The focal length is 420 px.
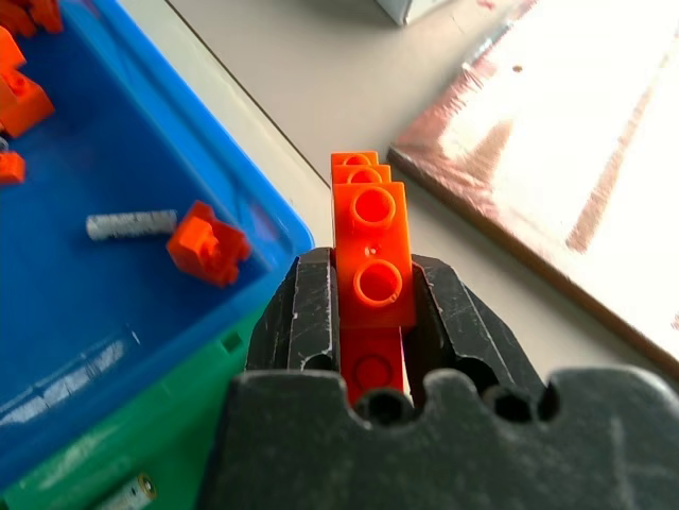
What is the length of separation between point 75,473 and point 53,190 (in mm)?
168

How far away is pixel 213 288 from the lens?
8.88 inches

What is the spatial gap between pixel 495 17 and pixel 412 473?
36.3cm

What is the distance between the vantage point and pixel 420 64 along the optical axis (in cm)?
30.2

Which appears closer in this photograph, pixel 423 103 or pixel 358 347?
pixel 358 347

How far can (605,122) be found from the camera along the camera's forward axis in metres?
0.273

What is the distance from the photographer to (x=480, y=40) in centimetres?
31.2

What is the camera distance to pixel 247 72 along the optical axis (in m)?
0.287

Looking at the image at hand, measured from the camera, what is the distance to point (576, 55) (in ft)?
0.971

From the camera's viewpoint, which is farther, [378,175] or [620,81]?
[620,81]

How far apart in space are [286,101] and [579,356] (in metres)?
0.237

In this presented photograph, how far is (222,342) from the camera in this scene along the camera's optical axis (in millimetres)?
155

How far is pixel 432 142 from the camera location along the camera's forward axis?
255 mm

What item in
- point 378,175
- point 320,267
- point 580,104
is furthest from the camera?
point 580,104

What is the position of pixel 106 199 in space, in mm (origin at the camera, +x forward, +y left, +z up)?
(243, 133, 32)

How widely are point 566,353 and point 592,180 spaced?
0.107 meters

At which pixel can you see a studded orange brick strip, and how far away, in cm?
(371,250), 9.3 cm

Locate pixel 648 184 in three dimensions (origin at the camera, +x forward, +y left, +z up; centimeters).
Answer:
(25.6, -19.5, 4.3)
